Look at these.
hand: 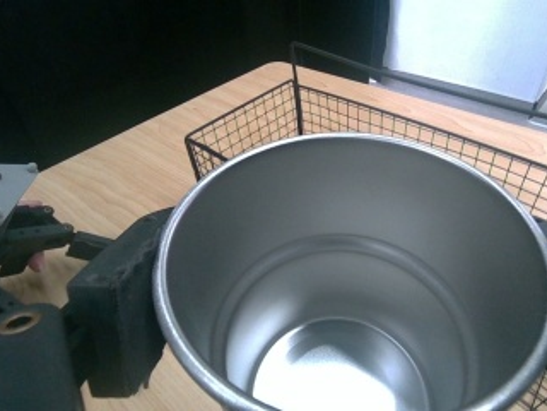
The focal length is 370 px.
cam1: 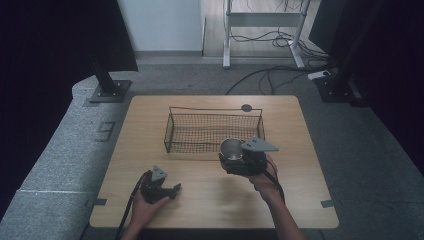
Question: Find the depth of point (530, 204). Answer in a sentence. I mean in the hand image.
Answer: It's about 33.2 cm away.

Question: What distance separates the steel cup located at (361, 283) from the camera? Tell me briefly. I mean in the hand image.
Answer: Roughly 11.9 cm.

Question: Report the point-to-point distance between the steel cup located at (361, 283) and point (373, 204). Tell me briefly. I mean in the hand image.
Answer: Straight line: 2.8 cm.

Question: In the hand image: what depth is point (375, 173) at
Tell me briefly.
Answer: Estimated at 10.3 cm.

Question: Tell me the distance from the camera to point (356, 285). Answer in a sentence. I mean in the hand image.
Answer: It's roughly 12.0 cm from the lens.

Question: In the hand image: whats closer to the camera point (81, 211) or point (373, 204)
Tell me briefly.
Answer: Point (373, 204).

